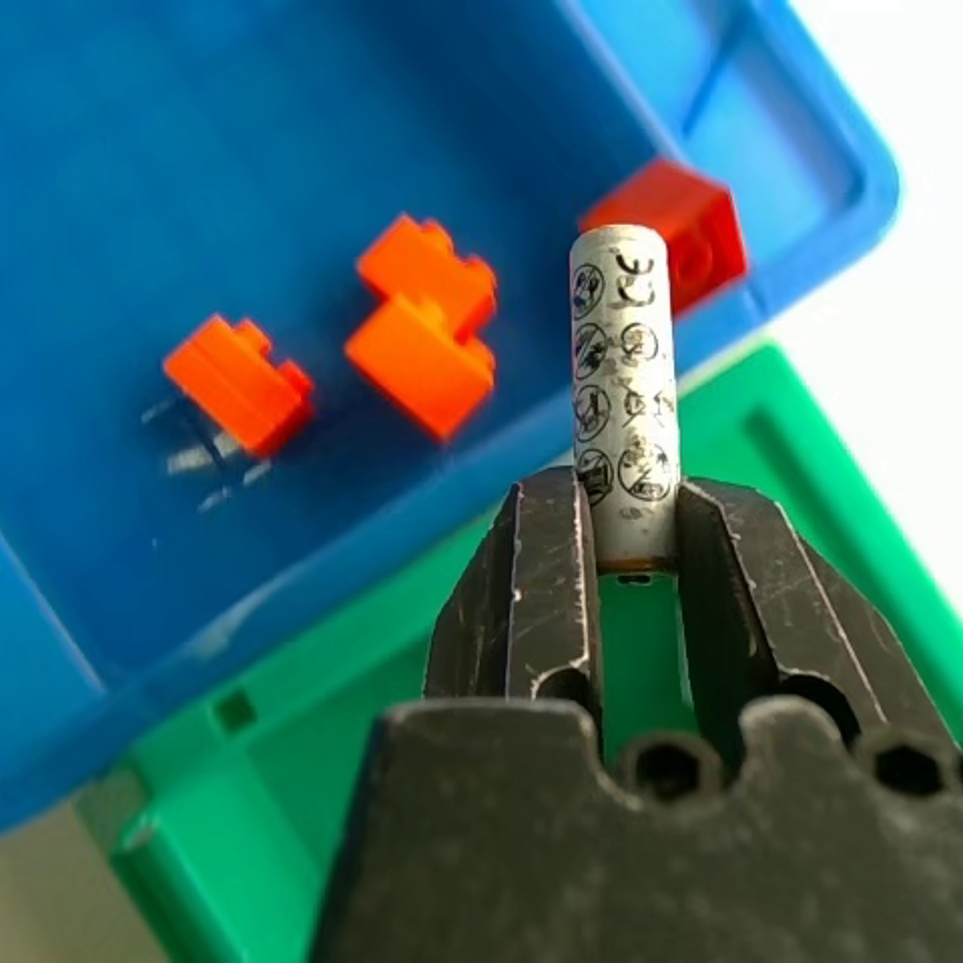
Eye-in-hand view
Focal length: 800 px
Please work out how wide the battery is. Give it in cm. Just the number.
=> 1.5
Camera distance of the battery, in cm? Just the number.
=> 11.0
